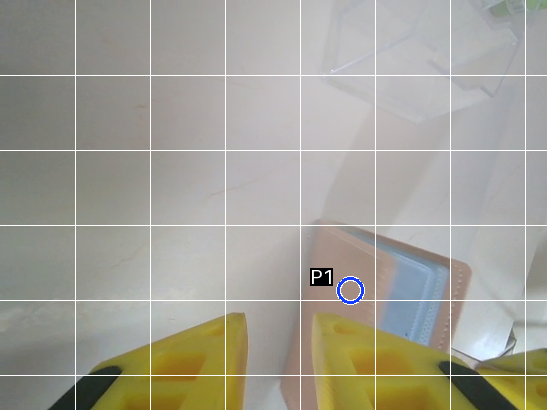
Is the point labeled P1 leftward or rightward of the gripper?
right

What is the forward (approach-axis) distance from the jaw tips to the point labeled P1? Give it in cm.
6.2

